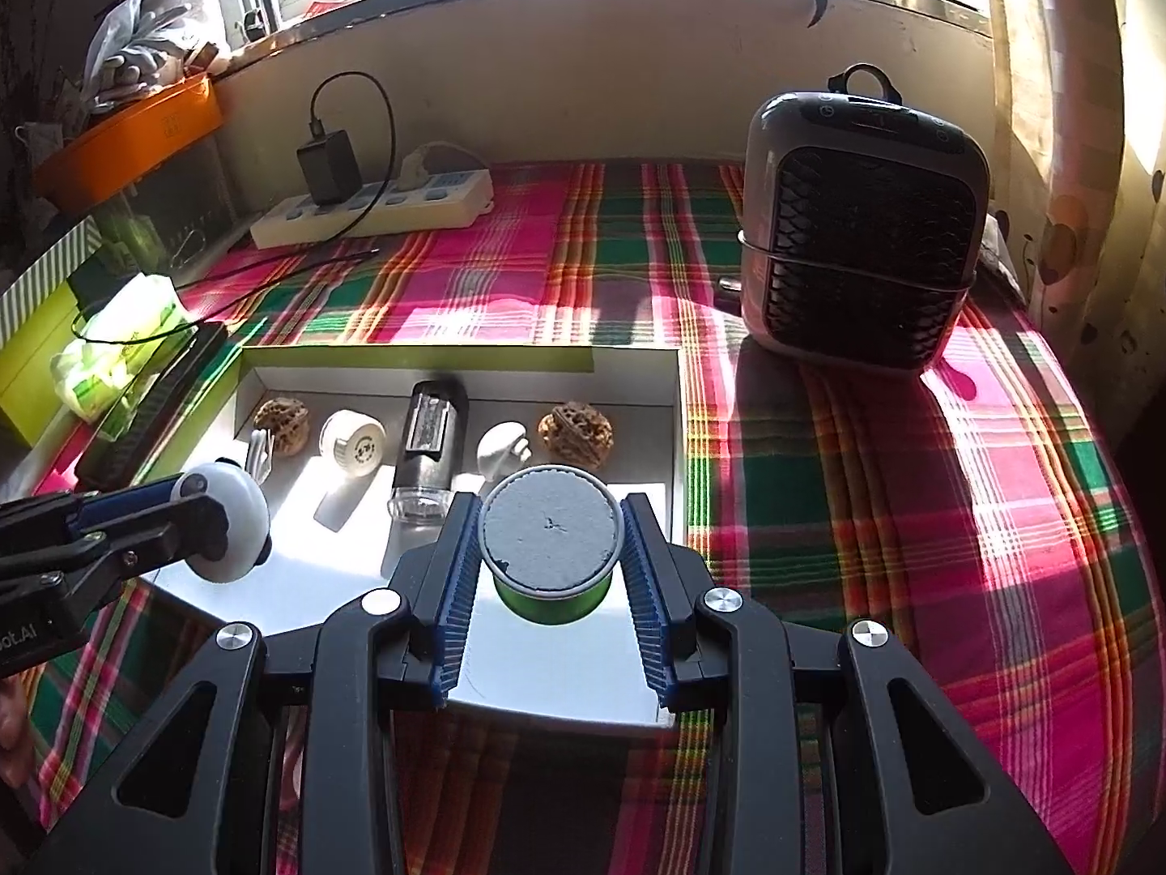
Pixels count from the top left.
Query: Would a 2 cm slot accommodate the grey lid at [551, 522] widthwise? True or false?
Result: false
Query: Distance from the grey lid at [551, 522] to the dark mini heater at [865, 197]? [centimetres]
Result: Estimated: 17.6 cm.
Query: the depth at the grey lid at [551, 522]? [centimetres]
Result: It's roughly 11.0 cm from the lens.
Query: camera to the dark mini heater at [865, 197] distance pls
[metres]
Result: Maybe 0.162 m.
